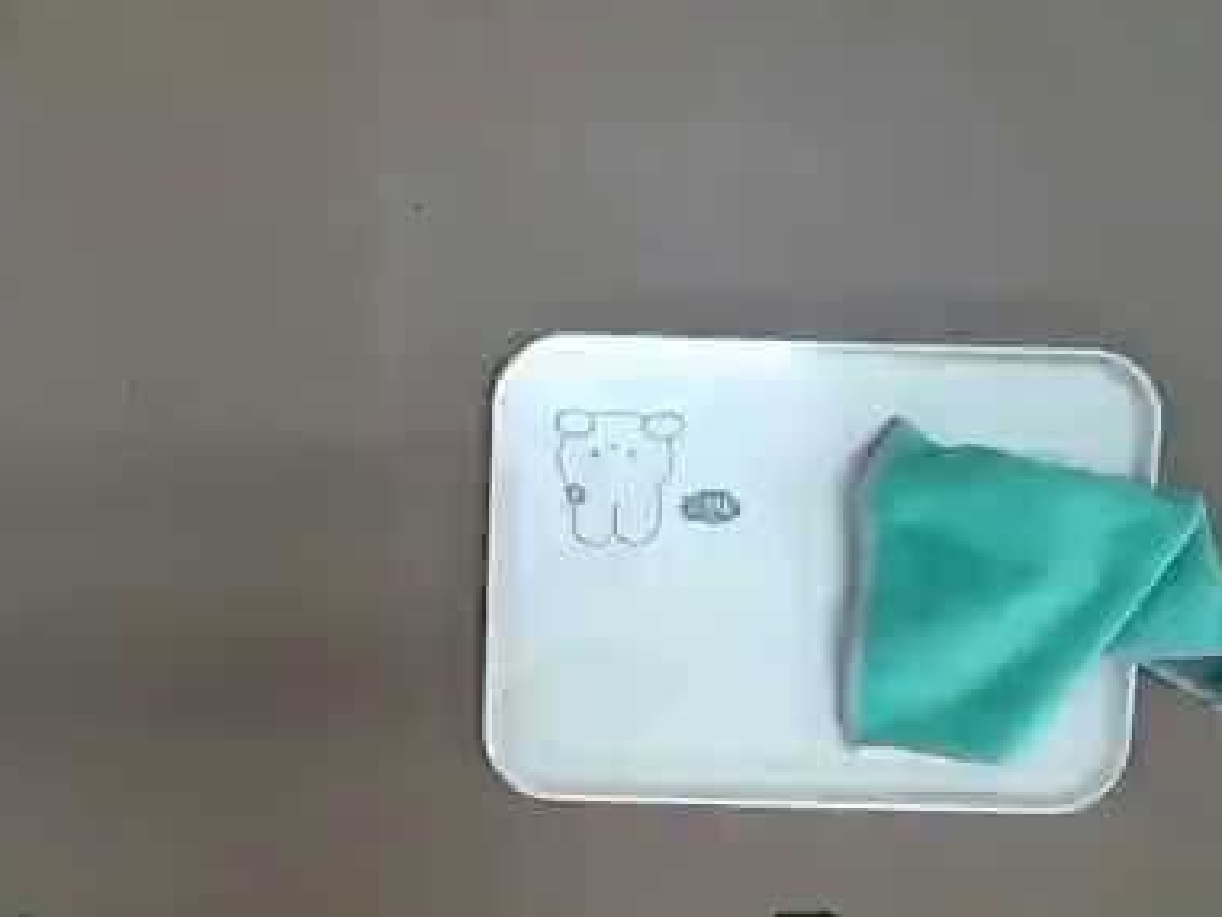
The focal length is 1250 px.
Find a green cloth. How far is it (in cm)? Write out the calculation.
Pixel: (1008, 571)
Endpoints: (1030, 734), (1073, 467)
Apparent span = √((1073 − 1030)² + (734 − 467)²) = 270 px
True span ≈ 12.5 cm
Depth = focal length × true span / apparent span = 1250 × 12.5 / 270 = 57.9 cm
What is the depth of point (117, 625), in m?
0.591
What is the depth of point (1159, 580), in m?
0.552
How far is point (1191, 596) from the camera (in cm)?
55.5
